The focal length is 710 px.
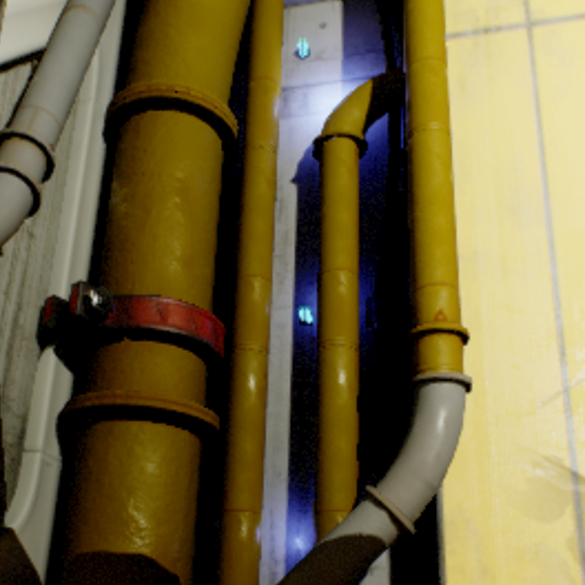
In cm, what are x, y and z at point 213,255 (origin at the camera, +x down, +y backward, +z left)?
(-21, -483, 54)

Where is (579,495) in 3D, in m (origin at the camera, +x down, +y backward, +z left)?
(1.04, -3.57, -1.44)

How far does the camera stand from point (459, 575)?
3.47 meters

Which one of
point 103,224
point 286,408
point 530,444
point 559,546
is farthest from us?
point 103,224

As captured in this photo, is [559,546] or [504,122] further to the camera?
[504,122]

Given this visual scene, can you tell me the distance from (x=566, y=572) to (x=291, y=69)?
4176mm

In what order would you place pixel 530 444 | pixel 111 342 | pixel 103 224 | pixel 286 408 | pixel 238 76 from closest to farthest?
pixel 530 444
pixel 111 342
pixel 286 408
pixel 103 224
pixel 238 76

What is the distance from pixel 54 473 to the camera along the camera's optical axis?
4018 mm

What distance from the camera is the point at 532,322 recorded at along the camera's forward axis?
407 centimetres

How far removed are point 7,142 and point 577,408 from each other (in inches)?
127

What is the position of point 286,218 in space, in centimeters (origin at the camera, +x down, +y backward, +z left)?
(-49, -524, 6)

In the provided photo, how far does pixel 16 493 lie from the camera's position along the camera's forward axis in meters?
3.76

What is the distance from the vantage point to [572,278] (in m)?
4.15

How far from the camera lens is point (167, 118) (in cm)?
493

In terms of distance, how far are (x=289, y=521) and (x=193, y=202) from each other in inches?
84.0

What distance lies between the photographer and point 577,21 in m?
5.01

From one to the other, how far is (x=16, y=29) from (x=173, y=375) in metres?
2.12

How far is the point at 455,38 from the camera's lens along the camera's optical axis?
16.8ft

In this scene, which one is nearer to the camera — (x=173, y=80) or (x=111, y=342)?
(x=111, y=342)

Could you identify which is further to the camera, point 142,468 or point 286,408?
point 286,408

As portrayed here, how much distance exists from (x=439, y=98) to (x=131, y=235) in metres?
2.00

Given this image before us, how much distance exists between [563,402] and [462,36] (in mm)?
2608

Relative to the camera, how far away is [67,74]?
13.6 feet
